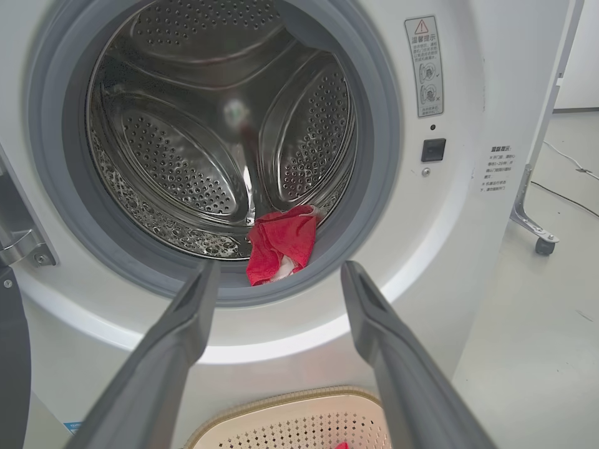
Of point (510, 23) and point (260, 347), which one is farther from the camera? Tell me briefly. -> Point (260, 347) is deeper.
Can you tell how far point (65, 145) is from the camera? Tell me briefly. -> Estimated at 24.2 cm.
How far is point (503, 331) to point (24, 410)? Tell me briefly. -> Straight line: 81.4 cm.
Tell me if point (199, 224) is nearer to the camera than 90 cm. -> yes
